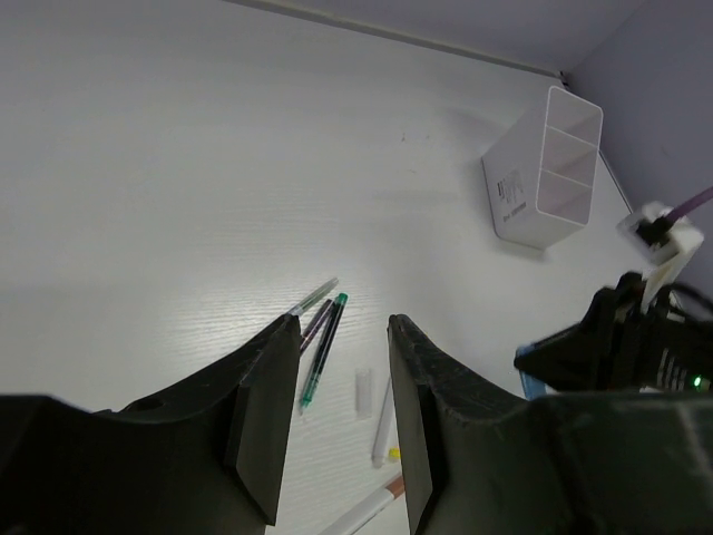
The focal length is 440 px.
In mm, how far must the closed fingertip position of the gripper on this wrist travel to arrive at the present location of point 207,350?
241

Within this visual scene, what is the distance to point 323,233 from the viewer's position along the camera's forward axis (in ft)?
1.488

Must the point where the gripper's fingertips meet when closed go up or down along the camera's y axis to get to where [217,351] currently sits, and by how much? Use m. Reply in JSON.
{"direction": "down", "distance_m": 0.048}

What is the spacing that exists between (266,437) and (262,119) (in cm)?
44.2

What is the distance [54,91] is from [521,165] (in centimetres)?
50.7

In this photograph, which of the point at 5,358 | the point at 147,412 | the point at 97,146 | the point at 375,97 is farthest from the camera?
the point at 375,97

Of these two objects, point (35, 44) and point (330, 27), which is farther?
point (330, 27)

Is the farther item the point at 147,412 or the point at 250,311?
the point at 250,311

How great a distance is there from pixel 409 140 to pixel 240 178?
9.71 inches

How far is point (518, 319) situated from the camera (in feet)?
1.736

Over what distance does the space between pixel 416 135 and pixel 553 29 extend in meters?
0.433

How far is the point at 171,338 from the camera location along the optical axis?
0.346 meters

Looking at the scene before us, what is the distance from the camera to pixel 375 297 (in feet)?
1.476

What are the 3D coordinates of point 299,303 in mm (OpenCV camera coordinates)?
(-56, 28, 407)

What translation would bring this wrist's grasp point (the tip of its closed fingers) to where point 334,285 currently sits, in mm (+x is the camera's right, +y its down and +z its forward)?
(-19, -4, 282)

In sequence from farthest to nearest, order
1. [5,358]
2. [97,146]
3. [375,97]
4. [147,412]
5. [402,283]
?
[375,97] → [402,283] → [97,146] → [5,358] → [147,412]

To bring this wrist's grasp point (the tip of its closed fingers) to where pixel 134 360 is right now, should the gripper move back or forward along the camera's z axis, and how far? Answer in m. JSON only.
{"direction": "forward", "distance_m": 0.178}

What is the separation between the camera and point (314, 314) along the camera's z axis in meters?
0.410

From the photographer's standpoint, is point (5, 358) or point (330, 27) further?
point (330, 27)

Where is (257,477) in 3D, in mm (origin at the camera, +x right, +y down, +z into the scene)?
(-21, 43, 91)

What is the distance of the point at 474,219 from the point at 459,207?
2.5cm

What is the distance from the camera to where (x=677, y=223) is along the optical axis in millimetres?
301

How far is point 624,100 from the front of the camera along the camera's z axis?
82.6 centimetres

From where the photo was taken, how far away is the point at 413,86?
0.633m

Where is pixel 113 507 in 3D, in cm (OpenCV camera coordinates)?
(-2.6, 2.4, 4.5)

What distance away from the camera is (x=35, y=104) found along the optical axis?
1.226 feet

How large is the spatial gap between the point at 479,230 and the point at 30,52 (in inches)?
19.92
